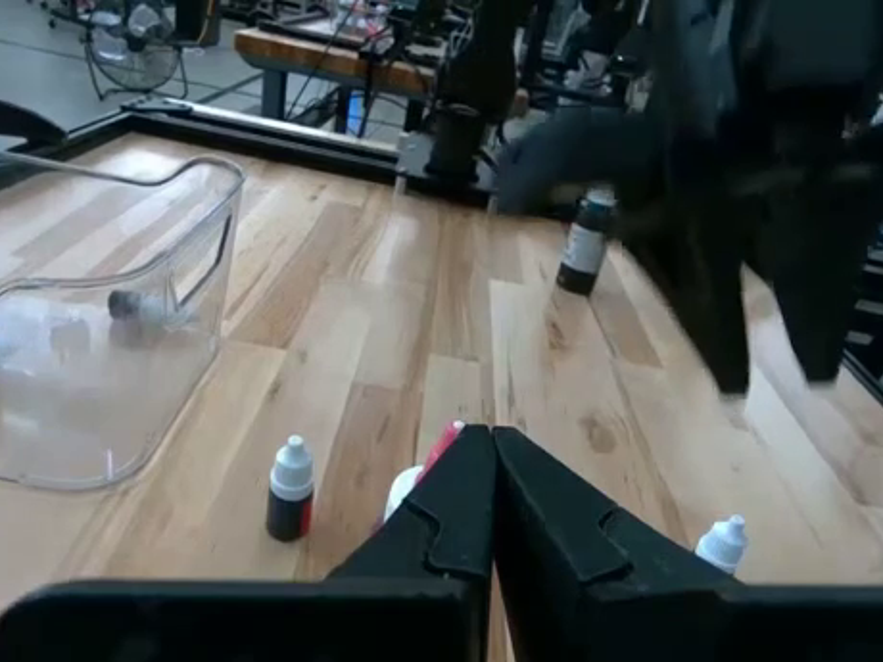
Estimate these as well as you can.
**Guess how far the white bottle cap @ x=294, y=461 is from the lens.**
253 millimetres.

**Would the jaws have to travel up or down in the wrist-cam image to be aimed directly at the small bottle @ x=290, y=499?**
Down.

**Calculate the tool-frame translation, excluding approach, that aligns the gripper with the white bottle cap @ x=294, y=461.**
Left by 71 millimetres, down by 73 millimetres.

**In this wrist-cam shot, is the small bottle @ x=290, y=499 right of the fingers? Answer yes or no.**
No.

**Would the hand remain short of the small bottle @ x=290, y=499 following a 60 millimetres forward move along its axis? Answer yes or no.**
Yes.

